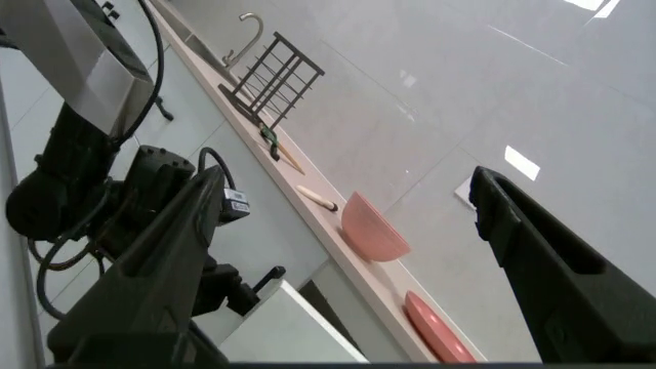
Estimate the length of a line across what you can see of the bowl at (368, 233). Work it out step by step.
Physical size ≈ 13.3 cm
Edges: (343, 208), (394, 259)
Size in pixels = sqrt((394 - 343)^2 + (259 - 208)^2) = 72 px
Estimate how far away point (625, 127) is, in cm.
92.9
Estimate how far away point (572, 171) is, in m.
0.95
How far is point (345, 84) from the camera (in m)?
1.41
